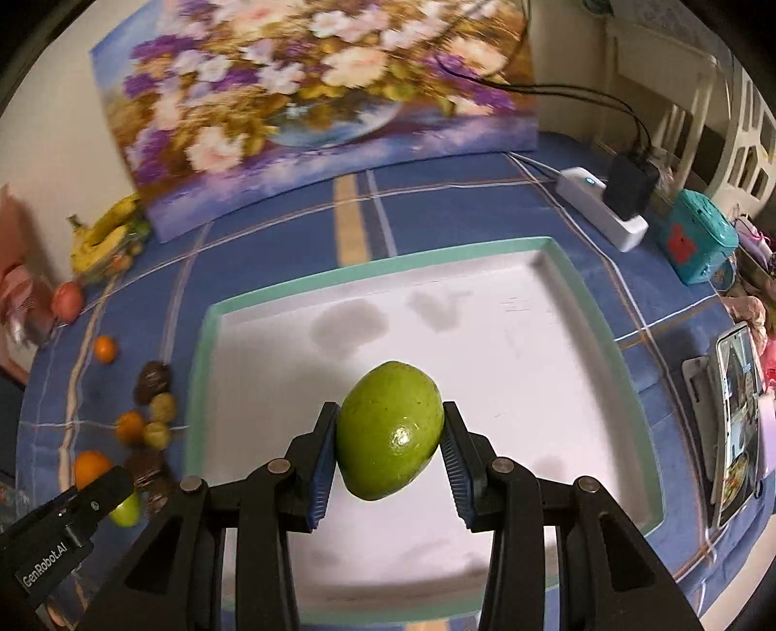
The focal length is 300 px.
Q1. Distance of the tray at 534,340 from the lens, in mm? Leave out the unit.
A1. 195

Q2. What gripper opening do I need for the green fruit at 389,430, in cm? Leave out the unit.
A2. 3.7

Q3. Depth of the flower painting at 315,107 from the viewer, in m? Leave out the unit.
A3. 0.273

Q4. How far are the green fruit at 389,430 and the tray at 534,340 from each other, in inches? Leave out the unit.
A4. 6.0

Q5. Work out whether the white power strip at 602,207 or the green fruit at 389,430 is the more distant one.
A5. white power strip

